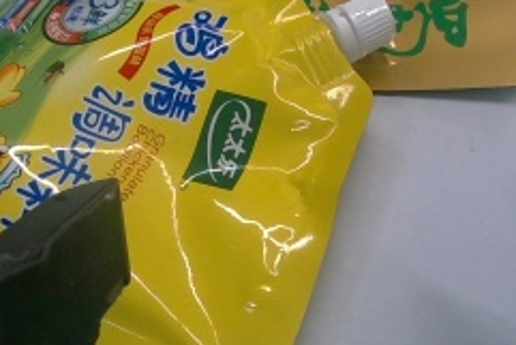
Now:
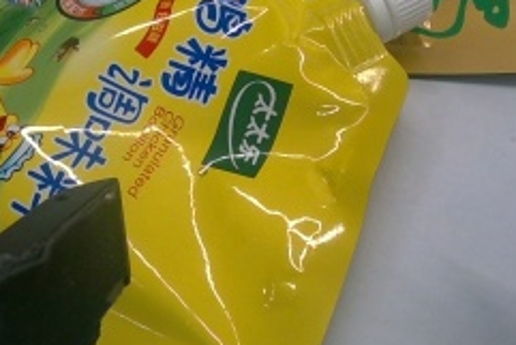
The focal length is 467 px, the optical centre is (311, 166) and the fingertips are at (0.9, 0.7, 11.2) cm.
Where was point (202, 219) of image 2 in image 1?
[183, 230]
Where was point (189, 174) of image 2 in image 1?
[171, 188]
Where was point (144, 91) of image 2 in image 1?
[126, 111]
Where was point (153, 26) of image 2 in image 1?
[135, 50]
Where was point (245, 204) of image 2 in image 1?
[223, 215]
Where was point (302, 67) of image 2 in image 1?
[276, 86]
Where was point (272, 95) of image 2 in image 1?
[248, 112]
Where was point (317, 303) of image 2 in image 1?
[290, 304]
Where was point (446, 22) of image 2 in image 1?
[410, 42]
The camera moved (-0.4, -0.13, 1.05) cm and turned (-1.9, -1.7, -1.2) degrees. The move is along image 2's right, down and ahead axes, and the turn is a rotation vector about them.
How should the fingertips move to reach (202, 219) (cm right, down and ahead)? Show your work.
Same point in image 1: (183, 230)
Lens distortion: small
Corrected for the turn = (183, 230) rotated by (1.9, 1.7, 1.2) degrees = (197, 211)
Shift in y = 211 - 219 = -8 px, too small to triangulate
Estimated depth ≈ 13.0 cm
Right of the camera = (x - centre x) * depth / focal length = (202 - 311) * 13.0 / 467 = -3.0 cm
Down from the camera = (y - centre y) * depth / focal length = (219 - 166) * 13.0 / 467 = 1.5 cm
From the fingertips = (right, down, depth) - fingertips = (-3.0, 1.5, 13.0) - (0.9, 0.7, 11.2) = (-3.9, 0.8, 1.8) cm
Is that point where the fingertips would close? maybe
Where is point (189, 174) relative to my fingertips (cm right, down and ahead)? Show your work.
Same point in image 1: (171, 188)
Lens distortion: small
Corrected for the turn = (171, 188) rotated by (1.9, 1.7, 1.2) degrees = (186, 170)
Shift in y = 170 - 174 = -4 px, too small to triangulate
Estimated depth ≈ 13.5 cm
Right of the camera = (x - centre x) * depth / focal length = (189 - 311) * 13.5 / 467 = -3.5 cm
Down from the camera = (y - centre y) * depth / focal length = (174 - 166) * 13.5 / 467 = 0.2 cm
From the fingertips = (right, down, depth) - fingertips = (-3.5, 0.2, 13.5) - (0.9, 0.7, 11.2) = (-4.4, -0.5, 2.3) cm
Is that point where the fingertips would close? no
